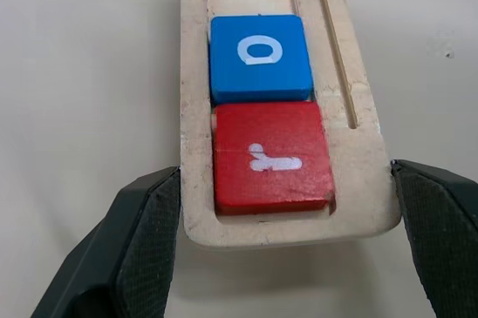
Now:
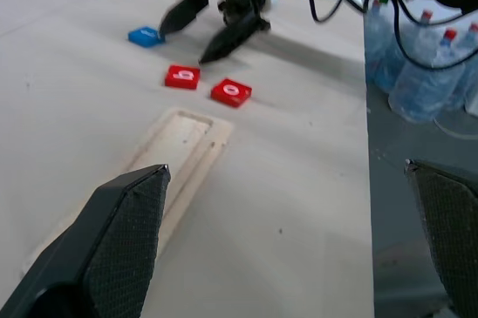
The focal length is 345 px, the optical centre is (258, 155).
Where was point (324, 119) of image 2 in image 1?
out of view
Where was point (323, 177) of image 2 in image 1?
out of view
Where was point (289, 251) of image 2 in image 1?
[469, 76]
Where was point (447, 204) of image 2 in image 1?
on the gripper
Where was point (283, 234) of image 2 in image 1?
[455, 59]
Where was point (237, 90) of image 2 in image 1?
out of view
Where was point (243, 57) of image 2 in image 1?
out of view
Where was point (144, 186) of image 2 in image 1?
on the gripper
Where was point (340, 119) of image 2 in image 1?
out of view
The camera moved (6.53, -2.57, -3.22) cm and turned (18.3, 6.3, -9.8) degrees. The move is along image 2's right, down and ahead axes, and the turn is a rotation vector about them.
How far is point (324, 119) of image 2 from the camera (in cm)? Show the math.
In image 1: out of view, so can't triangulate
Estimated depth ~ 33.1 cm
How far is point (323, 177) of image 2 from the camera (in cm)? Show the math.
In image 1: out of view, so can't triangulate
Estimated depth ~ 26.6 cm
